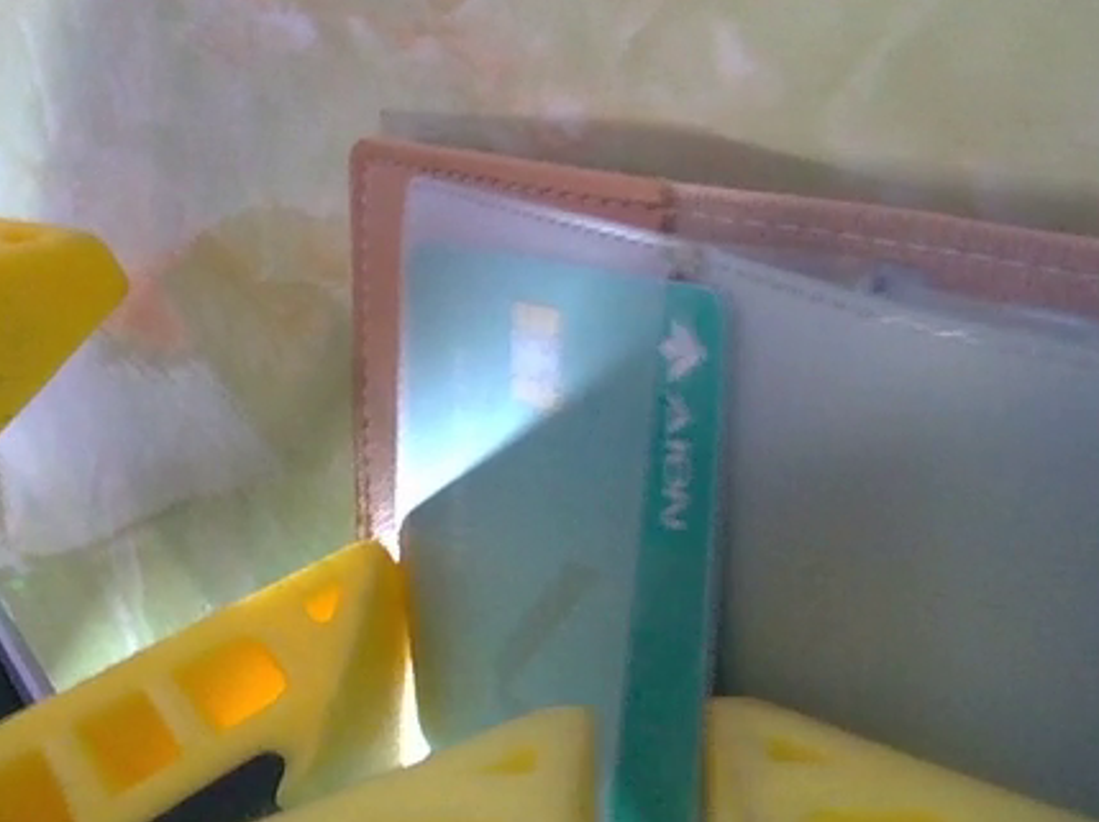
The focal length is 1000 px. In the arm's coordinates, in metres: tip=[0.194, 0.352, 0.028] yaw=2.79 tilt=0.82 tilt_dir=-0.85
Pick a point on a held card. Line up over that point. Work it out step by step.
Held card: at (672, 510)
Where the gripper would land: (705, 720)
Offset right in the image ≈ -0.004 m
Offset up in the image ≈ 0.021 m
Image right, in the arm's axes = (cos(yaw), sin(yaw)) = (cos(2.79), sin(2.79)) = (-0.939, 0.344)
Image up, in the arm's axes = (-sin(yaw), cos(yaw)) = (-0.344, -0.939)
Move = offset right × image right + offset up × image up = -0.004 × (-0.939, 0.344) + 0.021 × (-0.344, -0.939) = (-0.003, -0.021) m
New position = tip + move = (0.194, 0.352) + (-0.003, -0.021) = (0.191, 0.331) m
Length of the move = √((-0.003)² + (-0.021)²) = 0.021 m
Lined up to begin with (within 0.02 m)? 0.021 ≥ 0.02, so no
